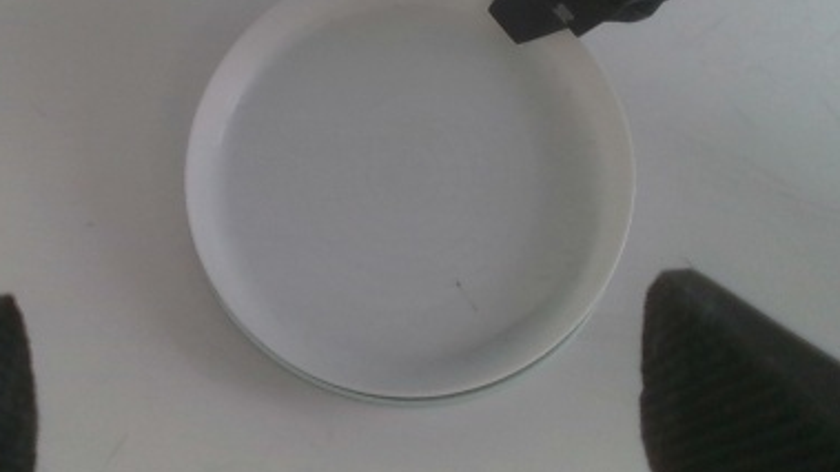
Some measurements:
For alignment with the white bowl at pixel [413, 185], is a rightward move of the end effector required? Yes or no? Yes
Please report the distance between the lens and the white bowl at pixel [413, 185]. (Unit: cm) 47.1 cm
